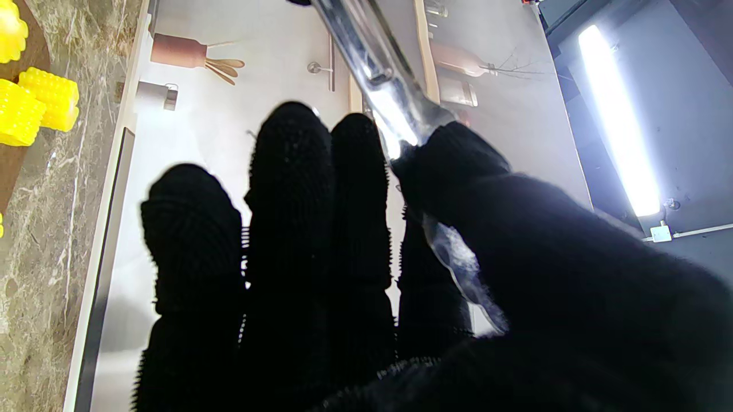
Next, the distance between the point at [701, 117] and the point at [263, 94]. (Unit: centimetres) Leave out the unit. 192.1
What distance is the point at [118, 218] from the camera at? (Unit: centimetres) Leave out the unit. 52.2
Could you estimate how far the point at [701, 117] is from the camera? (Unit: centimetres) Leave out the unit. 139.1
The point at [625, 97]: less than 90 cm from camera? no
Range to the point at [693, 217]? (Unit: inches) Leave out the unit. 61.5
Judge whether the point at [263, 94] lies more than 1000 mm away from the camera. no
